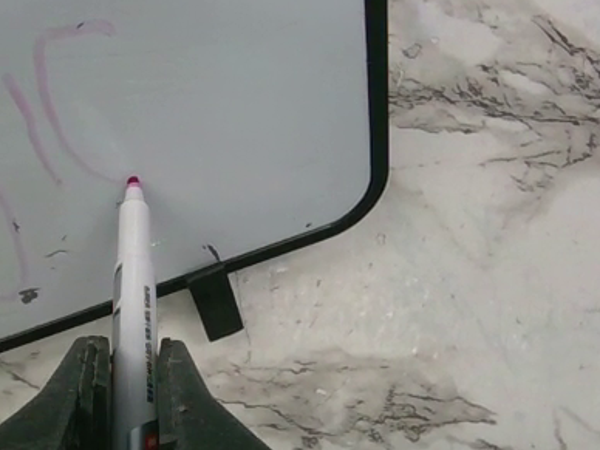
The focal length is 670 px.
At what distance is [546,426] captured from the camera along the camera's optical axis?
0.842 ft

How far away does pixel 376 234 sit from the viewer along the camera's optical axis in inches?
10.21

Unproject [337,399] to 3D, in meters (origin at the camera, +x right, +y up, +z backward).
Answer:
(0.013, -0.063, -0.244)

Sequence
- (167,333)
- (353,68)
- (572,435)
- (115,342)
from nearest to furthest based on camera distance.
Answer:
(115,342) < (353,68) < (167,333) < (572,435)

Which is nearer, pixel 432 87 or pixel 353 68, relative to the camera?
pixel 353 68

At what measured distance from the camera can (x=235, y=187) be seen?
187 millimetres

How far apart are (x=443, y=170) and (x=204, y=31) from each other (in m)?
0.139

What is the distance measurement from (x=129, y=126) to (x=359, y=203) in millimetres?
77

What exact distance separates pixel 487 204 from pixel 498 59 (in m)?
0.058

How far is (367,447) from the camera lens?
0.243 meters

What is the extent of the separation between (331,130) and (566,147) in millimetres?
131

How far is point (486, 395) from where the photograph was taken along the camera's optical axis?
255 mm

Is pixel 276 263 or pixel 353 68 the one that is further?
pixel 276 263

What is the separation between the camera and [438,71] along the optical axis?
277 mm

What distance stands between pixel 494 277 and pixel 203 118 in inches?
5.57

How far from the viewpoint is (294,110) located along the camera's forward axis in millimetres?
176

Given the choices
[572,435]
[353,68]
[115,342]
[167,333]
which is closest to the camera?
[115,342]

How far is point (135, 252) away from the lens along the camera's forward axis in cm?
15.8

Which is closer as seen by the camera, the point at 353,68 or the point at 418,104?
the point at 353,68

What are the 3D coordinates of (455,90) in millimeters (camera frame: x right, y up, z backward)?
(57, 51, -277)

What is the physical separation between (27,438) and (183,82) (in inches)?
3.86

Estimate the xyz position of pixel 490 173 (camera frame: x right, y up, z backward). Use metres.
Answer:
(0.069, 0.018, -0.272)

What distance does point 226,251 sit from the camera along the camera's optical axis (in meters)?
0.204
